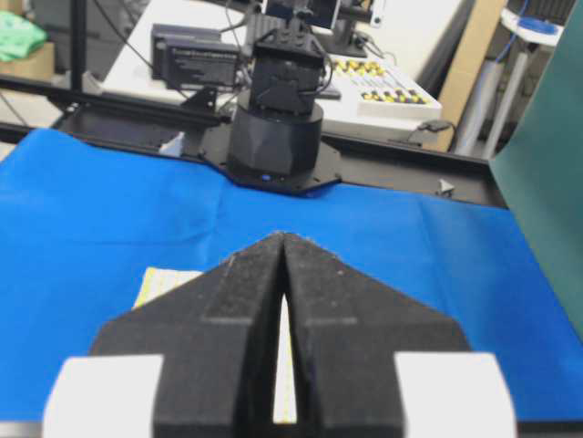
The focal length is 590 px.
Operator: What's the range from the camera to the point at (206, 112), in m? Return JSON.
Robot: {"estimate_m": 0.963}
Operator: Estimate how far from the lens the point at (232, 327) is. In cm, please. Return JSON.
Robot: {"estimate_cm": 8.7}
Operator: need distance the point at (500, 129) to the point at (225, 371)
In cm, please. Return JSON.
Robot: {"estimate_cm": 291.8}
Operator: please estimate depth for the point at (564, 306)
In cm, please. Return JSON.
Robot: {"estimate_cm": 64.6}
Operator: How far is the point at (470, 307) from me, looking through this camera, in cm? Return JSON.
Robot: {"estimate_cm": 63.0}
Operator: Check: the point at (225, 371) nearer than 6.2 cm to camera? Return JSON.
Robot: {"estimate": false}
